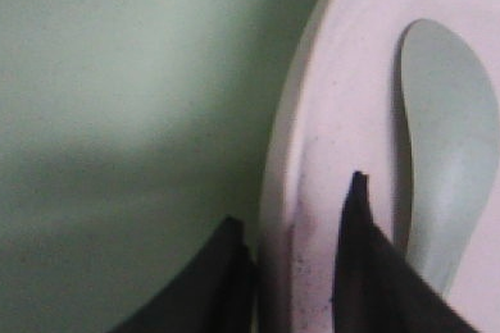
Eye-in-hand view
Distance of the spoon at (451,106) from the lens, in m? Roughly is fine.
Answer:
Around 0.18 metres
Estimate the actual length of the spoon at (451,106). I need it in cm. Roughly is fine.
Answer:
Around 7 centimetres
